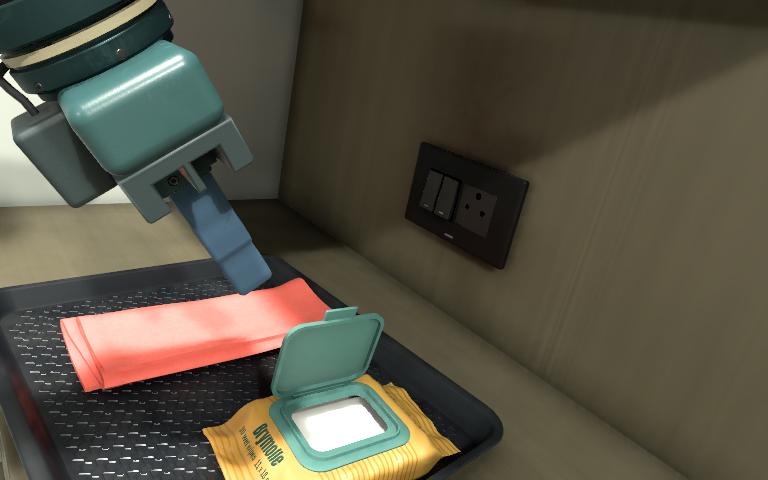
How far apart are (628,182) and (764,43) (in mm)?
128

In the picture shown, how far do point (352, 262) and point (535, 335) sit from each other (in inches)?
10.39

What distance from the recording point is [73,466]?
1.021 feet

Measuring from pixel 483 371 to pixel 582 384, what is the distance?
0.293 feet

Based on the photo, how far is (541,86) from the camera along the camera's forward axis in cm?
48.8

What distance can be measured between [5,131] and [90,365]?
15.13 inches

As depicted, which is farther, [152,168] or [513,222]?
[513,222]

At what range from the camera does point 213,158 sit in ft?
0.710

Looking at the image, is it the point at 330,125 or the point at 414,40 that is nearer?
the point at 414,40

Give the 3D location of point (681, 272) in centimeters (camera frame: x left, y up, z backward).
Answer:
(-23.1, -2.5, -40.8)

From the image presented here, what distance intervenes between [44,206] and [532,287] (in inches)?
23.47

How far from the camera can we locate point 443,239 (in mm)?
597

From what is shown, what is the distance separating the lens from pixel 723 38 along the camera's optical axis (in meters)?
0.375

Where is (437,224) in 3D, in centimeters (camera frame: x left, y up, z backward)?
(-6.0, 1.7, -59.0)

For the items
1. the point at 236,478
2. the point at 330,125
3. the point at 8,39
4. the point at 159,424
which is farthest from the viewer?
the point at 330,125

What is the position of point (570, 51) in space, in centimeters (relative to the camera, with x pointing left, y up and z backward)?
(-16.4, 16.6, -46.3)

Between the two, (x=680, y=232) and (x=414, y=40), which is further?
(x=414, y=40)

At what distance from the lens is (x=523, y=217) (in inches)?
20.22

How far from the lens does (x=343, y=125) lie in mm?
723

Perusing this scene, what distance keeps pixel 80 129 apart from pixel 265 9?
64.6cm

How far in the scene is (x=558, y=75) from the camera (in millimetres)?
474

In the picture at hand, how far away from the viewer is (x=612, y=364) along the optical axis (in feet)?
1.497

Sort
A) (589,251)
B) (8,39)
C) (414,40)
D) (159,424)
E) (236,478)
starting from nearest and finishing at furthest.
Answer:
1. (8,39)
2. (236,478)
3. (159,424)
4. (589,251)
5. (414,40)
